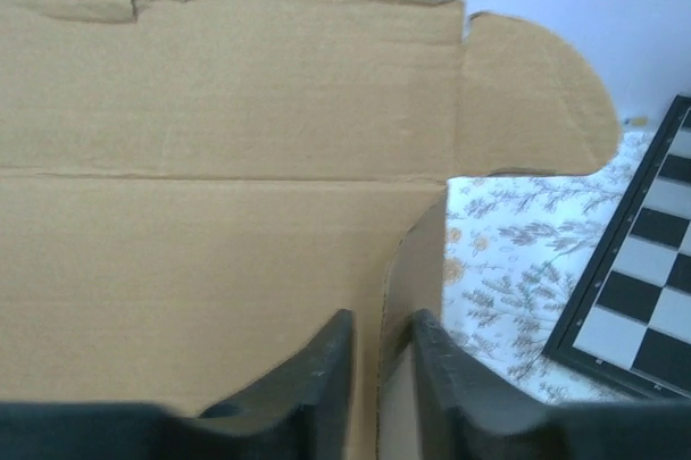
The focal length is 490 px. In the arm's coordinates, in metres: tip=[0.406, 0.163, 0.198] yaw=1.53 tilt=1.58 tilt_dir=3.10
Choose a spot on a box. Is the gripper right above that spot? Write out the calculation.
Box: pixel (183, 152)
Going straight down, the gripper lands at: (381, 320)
Gap right in the picture: about -0.055 m
Gap up in the picture: about 0.039 m
Picture right, in the arm's axes = (cos(yaw), sin(yaw)) = (cos(1.53), sin(1.53)) = (0.041, 0.999)
Picture up, in the arm's axes = (-sin(yaw), cos(yaw)) = (-0.999, 0.041)
Move = gap right * picture right + gap up * picture up = -0.055 * (0.041, 0.999) + 0.039 * (-0.999, 0.041) = (-0.041, -0.053) m
Goal = tip + move = (0.406, 0.163) + (-0.041, -0.053) = (0.365, 0.110) m
Length of the move = sqrt((-0.041)^2 + (-0.053)^2) = 0.067 m
Lined up (within 0.02 m)? 0.067 >= 0.02, so no
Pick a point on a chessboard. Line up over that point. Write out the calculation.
Chessboard: pixel (679, 327)
Going straight down, the gripper lands at: (381, 320)
Gap right in the picture: about 0.163 m
Gap up in the picture: about 0.088 m
Picture right, in the arm's axes = (cos(yaw), sin(yaw)) = (cos(1.53), sin(1.53)) = (0.041, 0.999)
Picture up, in the arm's axes = (-sin(yaw), cos(yaw)) = (-0.999, 0.041)
Move = gap right * picture right + gap up * picture up = 0.163 * (0.041, 0.999) + 0.088 * (-0.999, 0.041) = (-0.081, 0.166) m
Goal = tip + move = (0.406, 0.163) + (-0.081, 0.166) = (0.325, 0.329) m
Length of the move = sqrt((-0.081)^2 + 0.166^2) = 0.185 m
Lined up already (within 0.02 m)? 0.185 >= 0.02, so no
